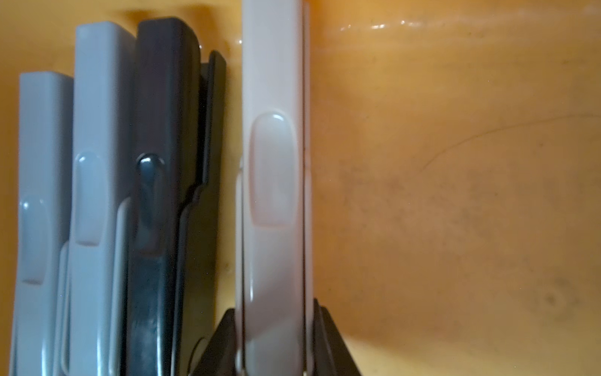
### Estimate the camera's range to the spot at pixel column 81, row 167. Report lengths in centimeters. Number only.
9.5

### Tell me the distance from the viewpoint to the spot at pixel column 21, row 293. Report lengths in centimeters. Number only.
9.8

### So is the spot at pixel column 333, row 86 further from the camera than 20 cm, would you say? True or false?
false

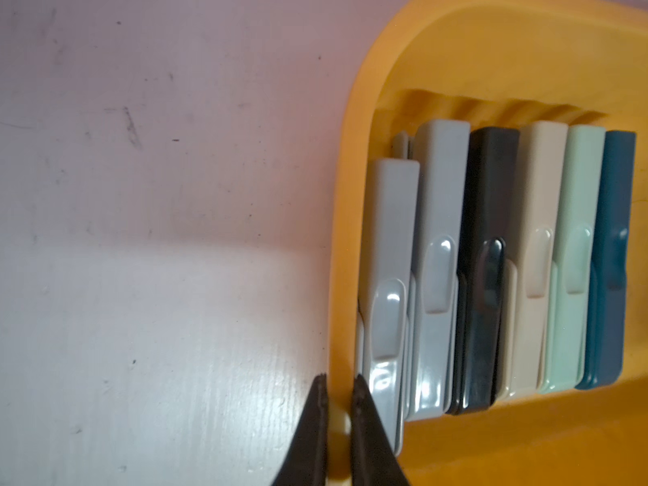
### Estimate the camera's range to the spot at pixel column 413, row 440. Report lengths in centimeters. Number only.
17.4

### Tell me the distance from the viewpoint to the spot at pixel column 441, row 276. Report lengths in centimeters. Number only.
12.6

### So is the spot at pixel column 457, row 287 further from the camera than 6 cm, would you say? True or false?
true

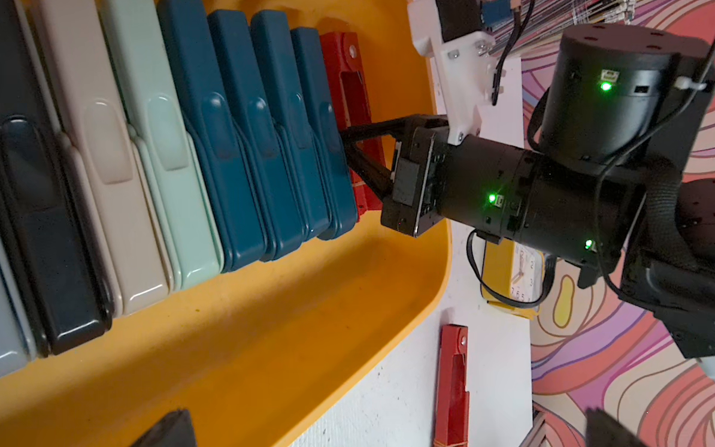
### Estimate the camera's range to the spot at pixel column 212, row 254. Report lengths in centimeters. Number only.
22.2

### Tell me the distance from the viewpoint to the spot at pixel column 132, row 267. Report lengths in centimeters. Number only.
19.4

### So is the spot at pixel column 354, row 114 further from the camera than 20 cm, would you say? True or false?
true

